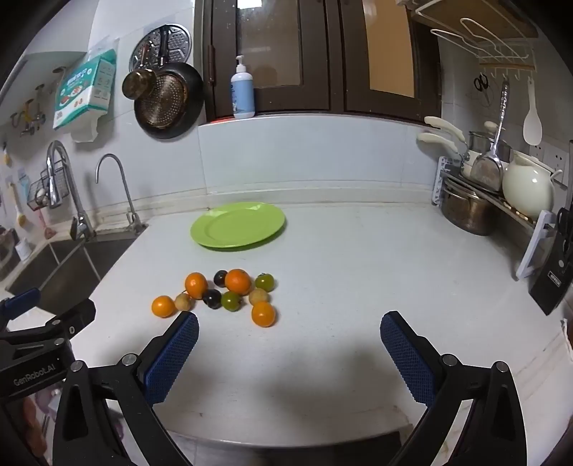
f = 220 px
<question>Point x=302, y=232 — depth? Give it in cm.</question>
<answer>roughly 47.2cm</answer>
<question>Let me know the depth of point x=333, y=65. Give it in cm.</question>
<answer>roughly 45.8cm</answer>
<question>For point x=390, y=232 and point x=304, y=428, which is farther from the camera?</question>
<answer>point x=390, y=232</answer>
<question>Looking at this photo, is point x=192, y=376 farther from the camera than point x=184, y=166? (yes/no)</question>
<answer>no</answer>
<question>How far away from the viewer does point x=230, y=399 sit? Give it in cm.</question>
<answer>roughly 18.6cm</answer>
